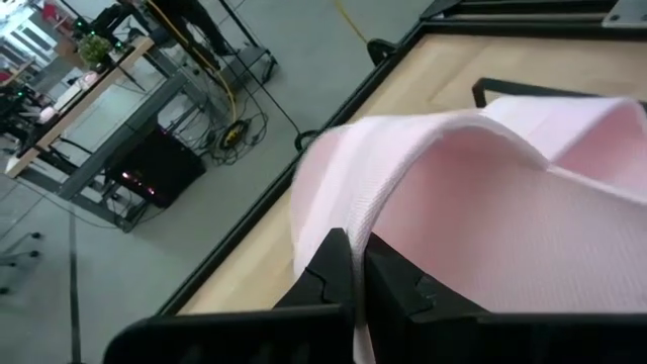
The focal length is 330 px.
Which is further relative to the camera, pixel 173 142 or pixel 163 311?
pixel 173 142

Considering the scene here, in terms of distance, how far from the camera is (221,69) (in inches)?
119.61

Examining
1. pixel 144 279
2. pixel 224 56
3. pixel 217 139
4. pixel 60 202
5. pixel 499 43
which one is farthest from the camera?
pixel 60 202

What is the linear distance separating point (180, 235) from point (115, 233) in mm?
872

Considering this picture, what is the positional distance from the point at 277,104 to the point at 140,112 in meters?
0.968

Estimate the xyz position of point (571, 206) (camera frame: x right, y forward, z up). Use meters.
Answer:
(0.111, 0.146, -0.010)

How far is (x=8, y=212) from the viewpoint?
4045 mm

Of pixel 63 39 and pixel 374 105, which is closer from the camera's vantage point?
pixel 374 105

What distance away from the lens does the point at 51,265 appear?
287.6cm

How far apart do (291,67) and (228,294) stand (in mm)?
2603

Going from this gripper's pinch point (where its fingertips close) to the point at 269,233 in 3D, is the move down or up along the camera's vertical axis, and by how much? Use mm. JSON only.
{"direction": "down", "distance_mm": 58}

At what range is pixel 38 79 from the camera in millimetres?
2558

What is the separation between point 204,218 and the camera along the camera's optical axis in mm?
2150

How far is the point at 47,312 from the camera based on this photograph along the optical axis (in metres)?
2.438

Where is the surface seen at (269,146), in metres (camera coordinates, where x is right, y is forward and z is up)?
(-0.393, 2.274, 0.272)

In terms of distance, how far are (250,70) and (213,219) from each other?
1586mm

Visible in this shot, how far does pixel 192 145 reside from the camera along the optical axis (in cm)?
263.3

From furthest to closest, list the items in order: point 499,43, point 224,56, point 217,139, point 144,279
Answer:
point 224,56 → point 217,139 → point 144,279 → point 499,43

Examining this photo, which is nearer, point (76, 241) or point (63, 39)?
point (63, 39)

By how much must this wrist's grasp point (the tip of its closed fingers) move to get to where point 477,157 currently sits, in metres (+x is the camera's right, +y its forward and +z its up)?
(0.058, 0.037, 0.032)

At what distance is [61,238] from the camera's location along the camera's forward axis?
10.201ft

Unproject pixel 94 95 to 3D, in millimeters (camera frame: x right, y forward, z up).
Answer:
(-1467, 2050, 568)

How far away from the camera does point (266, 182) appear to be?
204.4 centimetres

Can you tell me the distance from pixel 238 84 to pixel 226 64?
28.2 cm

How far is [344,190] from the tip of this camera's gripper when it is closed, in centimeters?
1.9

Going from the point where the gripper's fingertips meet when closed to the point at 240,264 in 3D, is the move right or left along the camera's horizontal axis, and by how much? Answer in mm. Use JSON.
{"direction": "left", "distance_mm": 146}

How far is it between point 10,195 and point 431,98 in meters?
5.905
